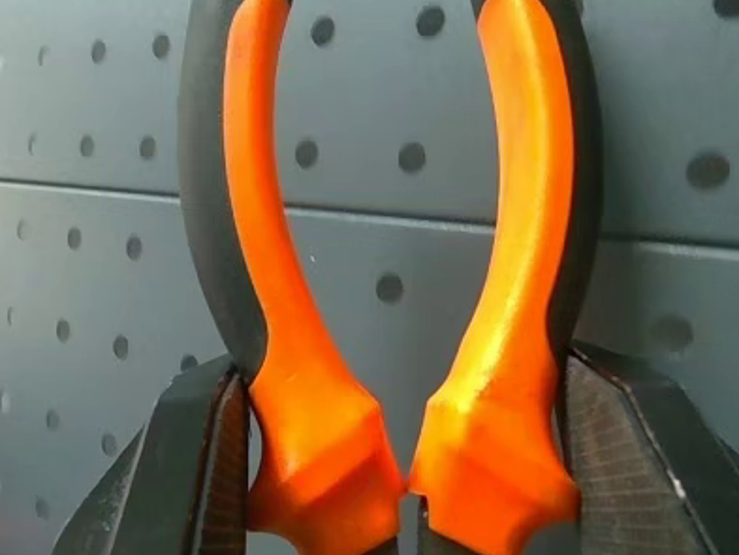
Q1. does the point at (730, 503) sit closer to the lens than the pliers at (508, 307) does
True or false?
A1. True.

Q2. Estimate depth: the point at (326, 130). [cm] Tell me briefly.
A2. Estimated at 14.1 cm.

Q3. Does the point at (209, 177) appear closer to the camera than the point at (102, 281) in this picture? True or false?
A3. True.

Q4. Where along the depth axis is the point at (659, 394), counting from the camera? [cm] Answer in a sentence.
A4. It's 8.3 cm away.

